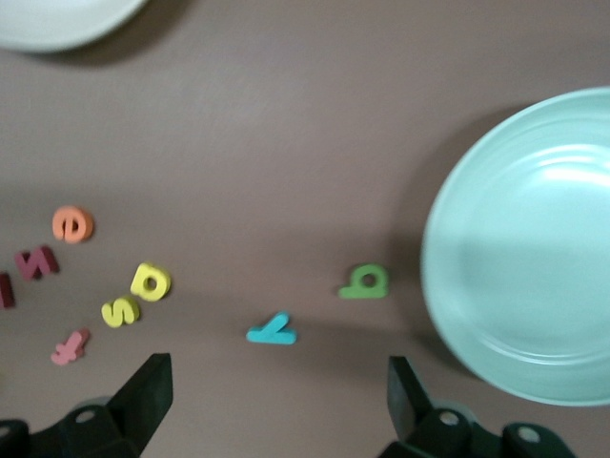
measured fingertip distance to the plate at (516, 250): 7.1 inches
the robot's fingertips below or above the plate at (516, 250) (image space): below
